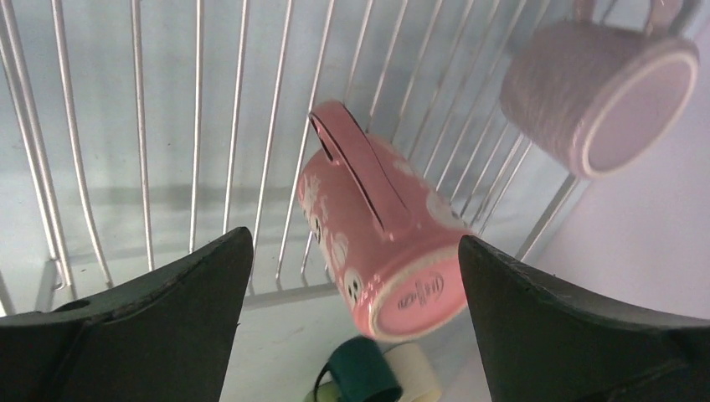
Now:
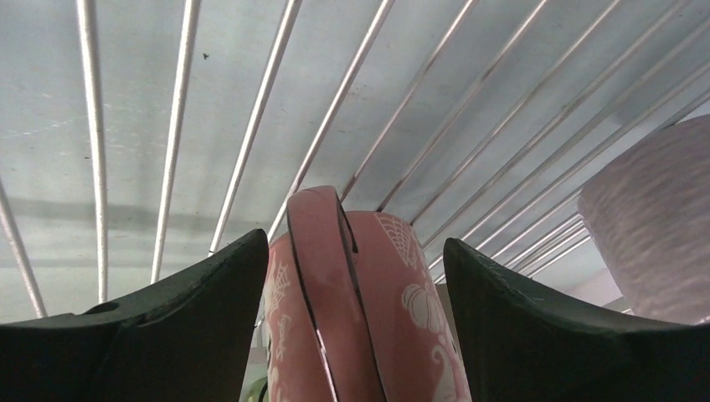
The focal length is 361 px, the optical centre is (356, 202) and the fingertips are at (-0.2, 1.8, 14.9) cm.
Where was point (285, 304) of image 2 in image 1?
[324, 186]
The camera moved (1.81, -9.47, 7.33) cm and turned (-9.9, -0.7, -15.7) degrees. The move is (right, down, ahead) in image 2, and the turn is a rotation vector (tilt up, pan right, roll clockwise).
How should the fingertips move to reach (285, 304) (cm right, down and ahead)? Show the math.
Same point in image 1: (324, 186)
Lens distortion: small
With the camera's turn undone = (324, 186) rotated by (9.9, 0.7, 15.7) degrees = (342, 115)
Shift in y = 115 - 304 = -189 px
Pixels from centre = 115 - 202 = -87 px
Depth = (focal length · move down - pixels from centre · move ahead) / shift = (361 · (-9.47) - (-87) · 7.33) / (-189) = (-3418.67 - (-637.71)) / (-189) = -2780.96 / (-189) = 14.7 cm
Right of the camera = (x - centre x) · depth / focal length = (285 - 356) · 14.7 / 361 = -2.9 cm
Down from the camera = (y - centre y) · depth / focal length = (304 - 202) · 14.7 / 361 = 4.2 cm
Offset = (right, down, depth) - fingertips = (-2.9, 4.2, 14.7) - (-0.2, 1.8, 14.9) = (-2.7, 2.4, -0.2) cm
Between the fingers? maybe
